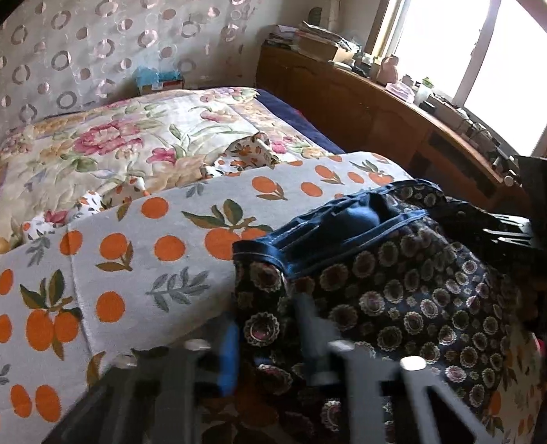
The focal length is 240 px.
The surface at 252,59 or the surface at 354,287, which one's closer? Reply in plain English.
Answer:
The surface at 354,287 and the surface at 252,59 differ in depth, and the closer of them is the surface at 354,287.
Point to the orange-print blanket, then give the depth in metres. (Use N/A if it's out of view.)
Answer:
138,276, 0.124 metres
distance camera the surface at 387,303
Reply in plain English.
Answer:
The surface at 387,303 has a depth from the camera of 0.123 metres.
